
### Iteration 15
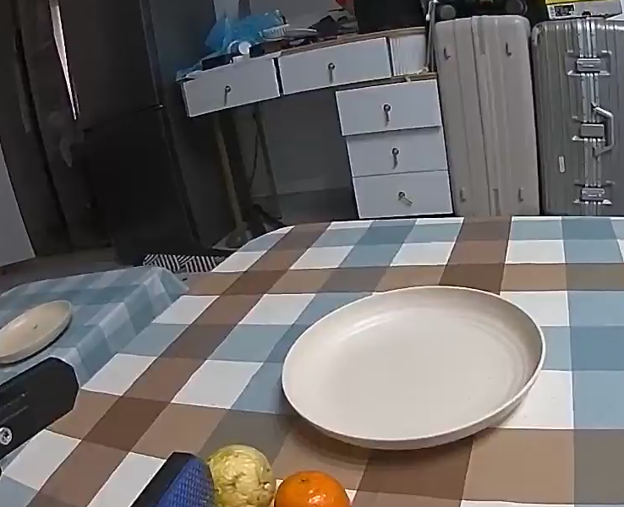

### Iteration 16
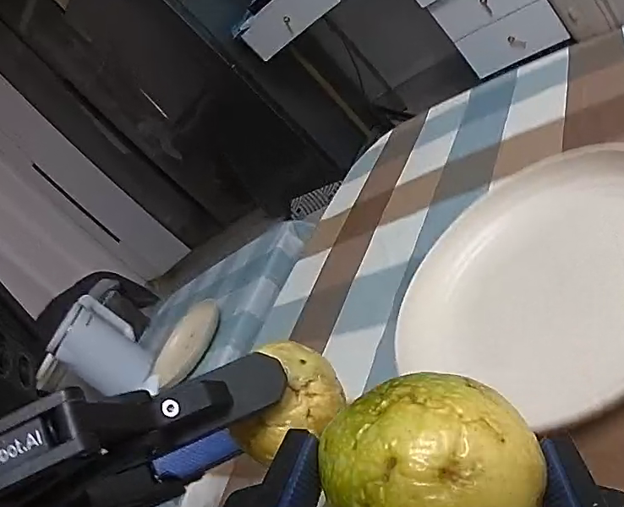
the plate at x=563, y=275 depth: 27.1 centimeters
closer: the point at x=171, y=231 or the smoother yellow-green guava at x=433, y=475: the smoother yellow-green guava at x=433, y=475
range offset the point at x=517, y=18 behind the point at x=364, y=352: 102.3 centimeters
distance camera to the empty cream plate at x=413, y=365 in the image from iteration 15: 39.6 centimeters
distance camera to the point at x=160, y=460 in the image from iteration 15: 36.3 centimeters
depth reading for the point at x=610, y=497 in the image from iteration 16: 7.5 centimeters
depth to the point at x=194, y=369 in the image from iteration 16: 88.1 centimeters
